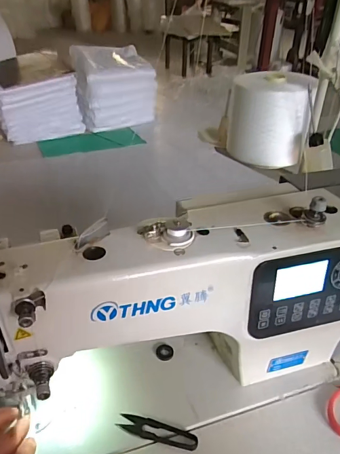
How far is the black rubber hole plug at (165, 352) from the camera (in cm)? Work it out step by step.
Endpoints: (155, 352), (174, 352)
Physical size ≈ 2.7 cm
Size in the image = 174 - 155 = 19 px
Focal length ≈ 390 px
Distance = focal length * physical size / size in the image = 390 * 2.7 / 19 = 55.4 cm
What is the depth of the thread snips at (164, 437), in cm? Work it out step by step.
Endpoints: (117, 423), (195, 449)
Physical size ≈ 9.8 cm
Size in the image = sqrt((195 - 117)^2 + (449 - 423)^2) = 82 px
Distance = focal length * physical size / size in the image = 390 * 9.8 / 82 = 46.6 cm
